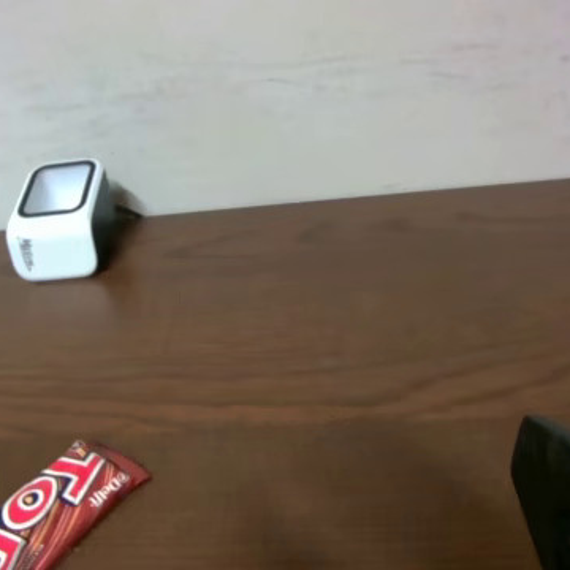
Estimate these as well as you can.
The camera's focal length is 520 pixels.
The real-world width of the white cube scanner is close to 107 millimetres.
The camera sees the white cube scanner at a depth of 474 millimetres.
